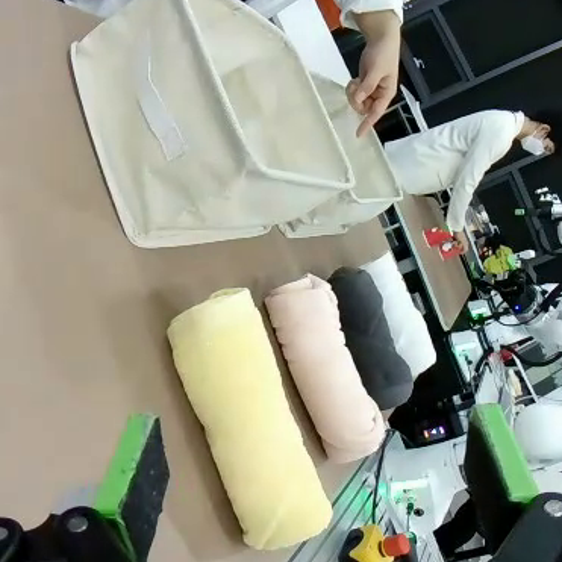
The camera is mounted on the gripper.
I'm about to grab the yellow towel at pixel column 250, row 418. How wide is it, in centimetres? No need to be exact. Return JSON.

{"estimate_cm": 7}

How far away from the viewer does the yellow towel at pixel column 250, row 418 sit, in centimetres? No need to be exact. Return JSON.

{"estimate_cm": 42}

